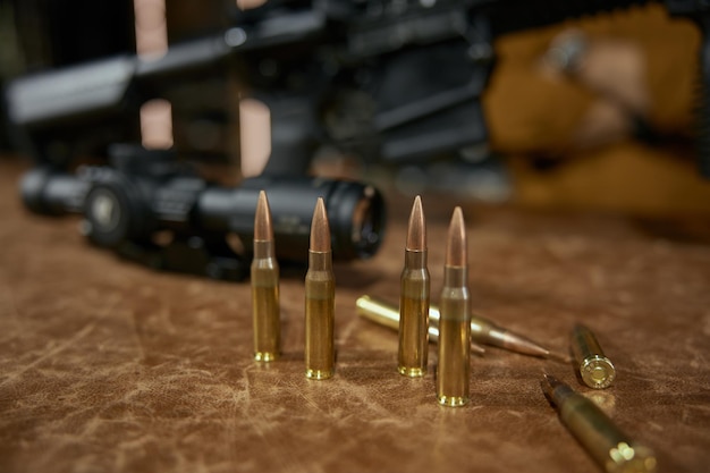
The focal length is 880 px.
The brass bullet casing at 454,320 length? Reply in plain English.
Somewhere around 7.3cm.
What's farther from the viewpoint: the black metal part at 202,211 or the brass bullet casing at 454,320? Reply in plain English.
The black metal part, by depth.
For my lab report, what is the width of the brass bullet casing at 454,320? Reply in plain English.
My estimate is 1.1cm.
